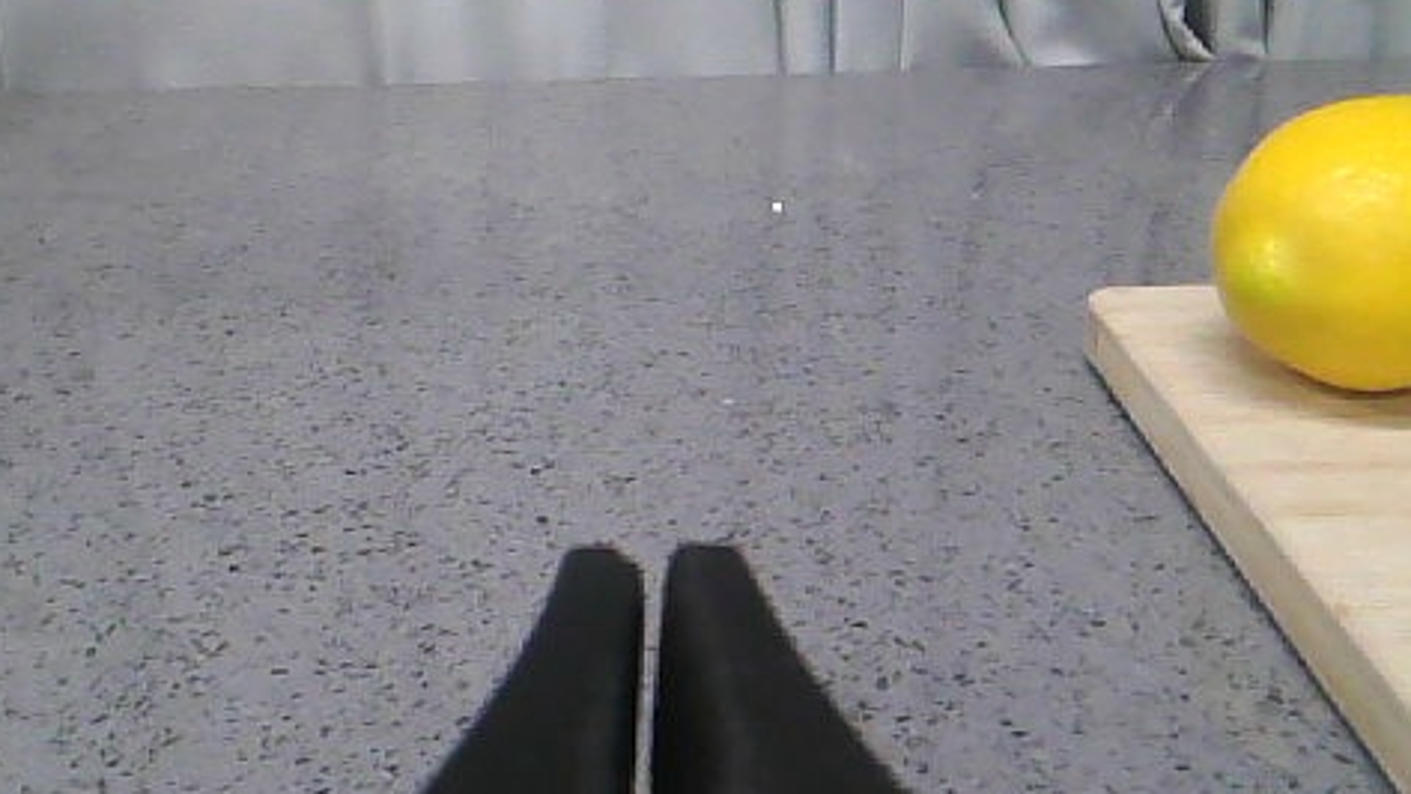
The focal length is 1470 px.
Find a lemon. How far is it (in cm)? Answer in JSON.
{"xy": [1400, 231], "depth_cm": 30.1}
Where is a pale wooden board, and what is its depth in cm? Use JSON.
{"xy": [1352, 508], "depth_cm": 28.5}
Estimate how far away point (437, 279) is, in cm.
46.7
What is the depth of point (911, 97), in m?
0.662
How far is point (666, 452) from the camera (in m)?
0.353
